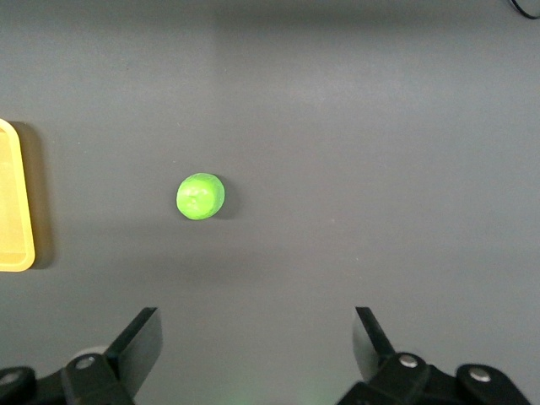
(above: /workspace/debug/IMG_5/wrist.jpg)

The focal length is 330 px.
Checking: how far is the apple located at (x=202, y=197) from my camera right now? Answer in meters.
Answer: The apple located at (x=202, y=197) sits about 0.502 meters away.
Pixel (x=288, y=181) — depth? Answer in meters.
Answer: Around 0.560 meters.
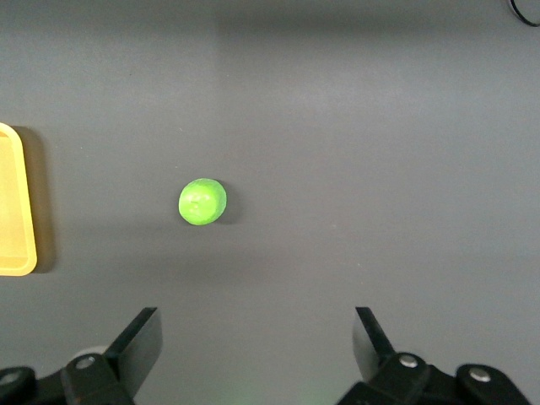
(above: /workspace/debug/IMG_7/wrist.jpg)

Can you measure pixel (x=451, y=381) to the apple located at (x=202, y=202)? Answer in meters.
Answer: About 0.437 meters.
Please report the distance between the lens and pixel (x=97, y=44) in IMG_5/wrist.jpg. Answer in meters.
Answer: That's 0.514 meters.
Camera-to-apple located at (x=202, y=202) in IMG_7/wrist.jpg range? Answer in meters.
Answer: The depth is 0.503 meters.
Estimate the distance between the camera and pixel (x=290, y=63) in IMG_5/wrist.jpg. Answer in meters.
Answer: Around 0.517 meters.
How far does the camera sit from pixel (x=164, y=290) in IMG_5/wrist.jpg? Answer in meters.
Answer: Maybe 0.610 meters.
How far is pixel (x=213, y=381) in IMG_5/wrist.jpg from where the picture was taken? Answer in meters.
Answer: About 0.654 meters.
